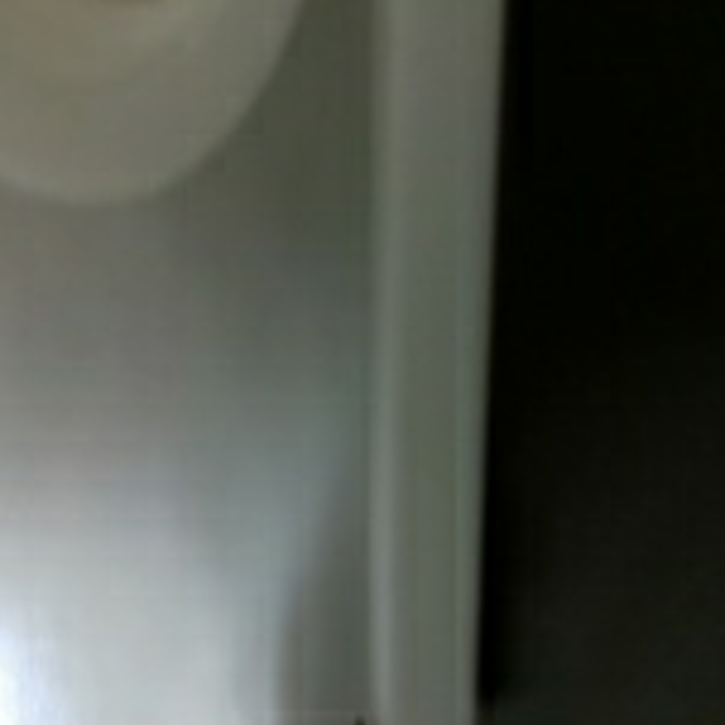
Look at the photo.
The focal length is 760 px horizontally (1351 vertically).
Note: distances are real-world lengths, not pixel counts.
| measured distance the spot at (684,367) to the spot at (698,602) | 0.9 in |
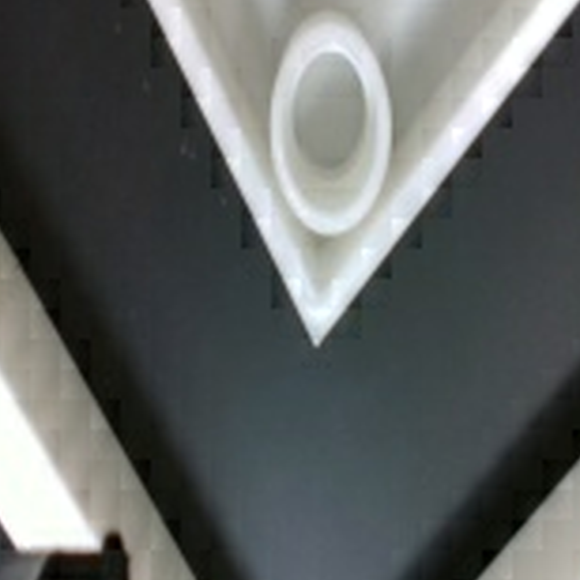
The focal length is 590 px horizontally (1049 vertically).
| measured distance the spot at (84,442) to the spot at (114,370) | 0.6 in |
